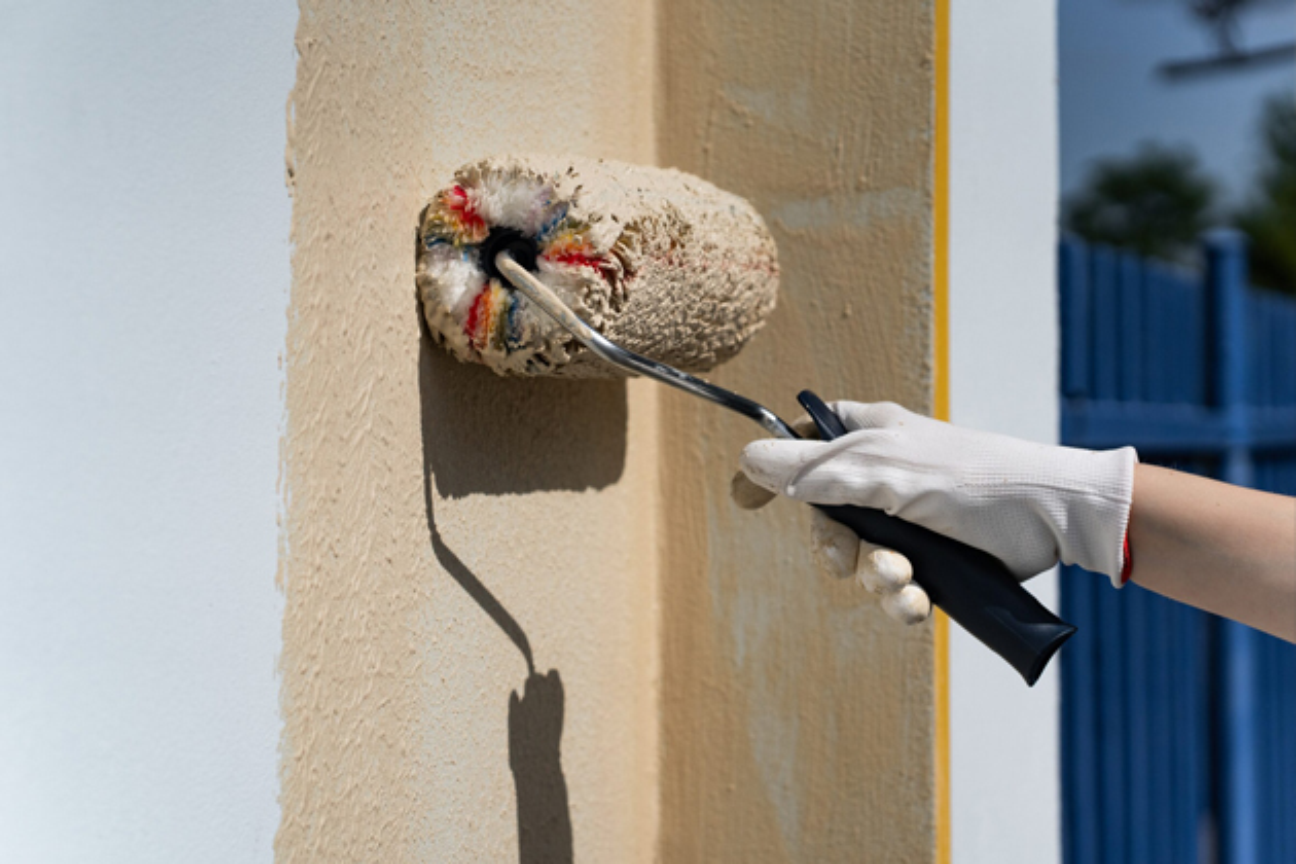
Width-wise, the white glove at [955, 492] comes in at 8.3 cm.
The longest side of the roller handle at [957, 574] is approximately 15.2 cm.
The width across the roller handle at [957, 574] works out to 3.0 cm.
